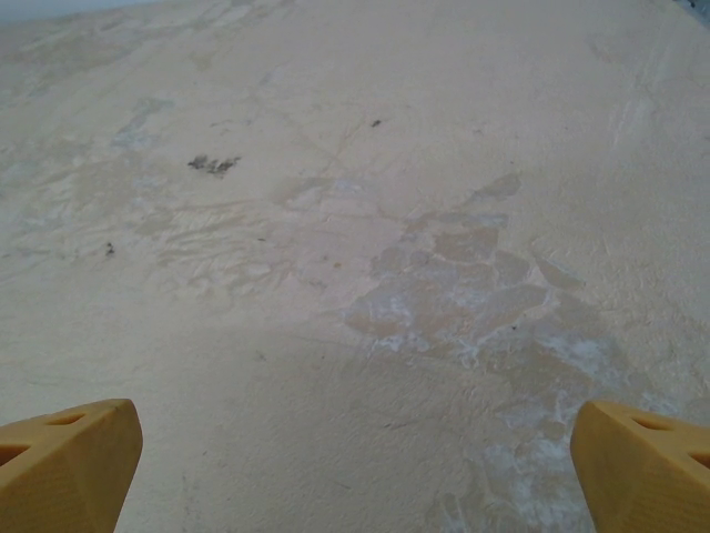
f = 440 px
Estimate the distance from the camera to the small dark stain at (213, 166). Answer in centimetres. ~25.7cm
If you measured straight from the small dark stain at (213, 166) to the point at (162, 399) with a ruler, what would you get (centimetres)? ~14.1cm
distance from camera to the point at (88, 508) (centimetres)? ~7.8cm
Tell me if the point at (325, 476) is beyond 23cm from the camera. nope
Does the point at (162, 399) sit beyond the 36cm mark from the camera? nope
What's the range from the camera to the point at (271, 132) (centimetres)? ~26.9cm
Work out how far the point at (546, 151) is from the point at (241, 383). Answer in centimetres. ~18.9cm
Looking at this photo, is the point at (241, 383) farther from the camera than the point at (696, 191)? nope
